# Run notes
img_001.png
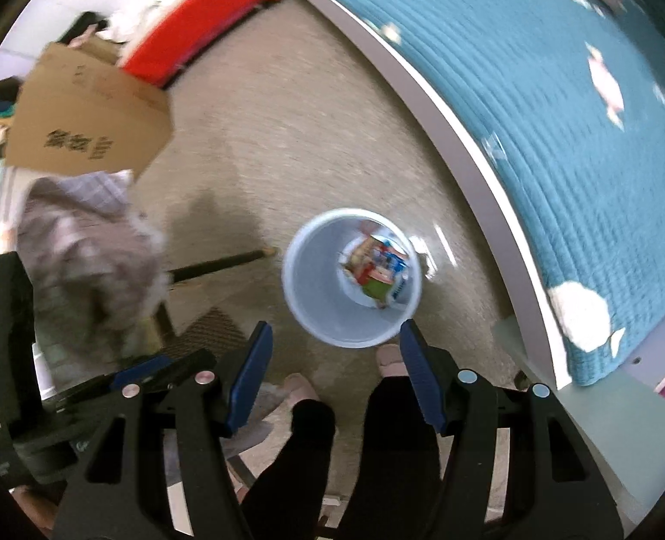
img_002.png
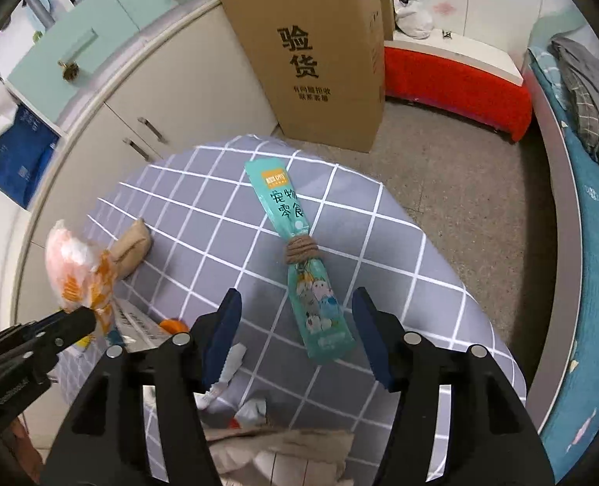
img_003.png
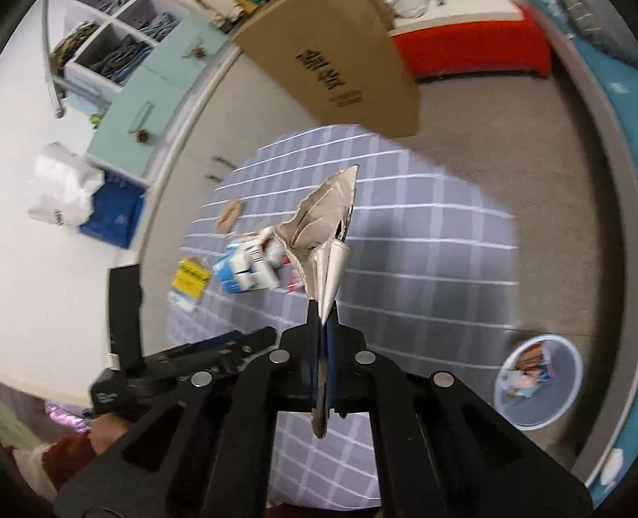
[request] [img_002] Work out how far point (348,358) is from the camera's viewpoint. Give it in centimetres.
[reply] 13.6
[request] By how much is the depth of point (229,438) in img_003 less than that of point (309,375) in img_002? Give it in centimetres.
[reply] 9.1
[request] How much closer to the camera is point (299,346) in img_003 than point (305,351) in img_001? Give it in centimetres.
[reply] 69.7
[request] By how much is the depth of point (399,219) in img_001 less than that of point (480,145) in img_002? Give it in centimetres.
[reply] 18.4
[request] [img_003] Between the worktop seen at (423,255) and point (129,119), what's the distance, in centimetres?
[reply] 92.3
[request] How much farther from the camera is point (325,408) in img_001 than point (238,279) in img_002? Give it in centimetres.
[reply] 54.3
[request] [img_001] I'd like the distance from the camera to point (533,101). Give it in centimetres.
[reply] 19.8
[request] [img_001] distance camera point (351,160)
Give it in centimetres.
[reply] 71.4
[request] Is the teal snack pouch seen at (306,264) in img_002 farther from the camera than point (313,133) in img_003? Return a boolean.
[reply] false
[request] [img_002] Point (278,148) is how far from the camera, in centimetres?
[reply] 20.0
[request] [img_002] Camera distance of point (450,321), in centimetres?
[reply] 12.4
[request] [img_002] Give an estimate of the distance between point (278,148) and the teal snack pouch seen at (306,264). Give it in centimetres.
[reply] 10.8
